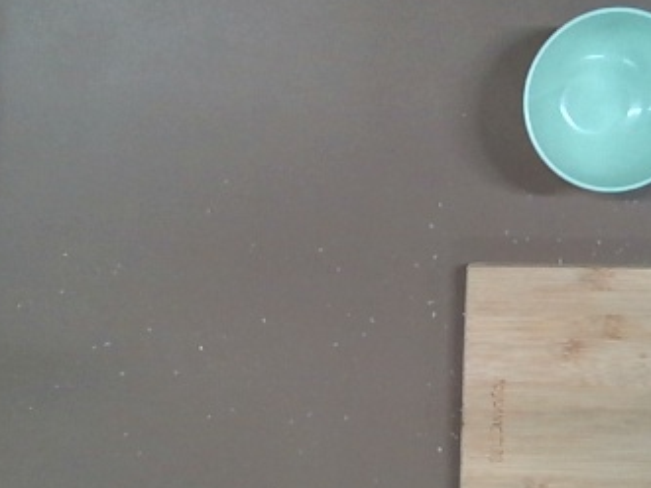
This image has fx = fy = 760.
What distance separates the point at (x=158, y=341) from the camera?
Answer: Roughly 60.9 centimetres.
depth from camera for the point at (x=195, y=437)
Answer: Roughly 61.9 centimetres.
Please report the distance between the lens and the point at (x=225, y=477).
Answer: Roughly 62.1 centimetres.
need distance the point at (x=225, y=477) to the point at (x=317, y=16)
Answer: Roughly 36.7 centimetres.
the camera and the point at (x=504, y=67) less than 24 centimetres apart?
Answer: No.
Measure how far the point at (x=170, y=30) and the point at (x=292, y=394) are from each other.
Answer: Roughly 28.9 centimetres.
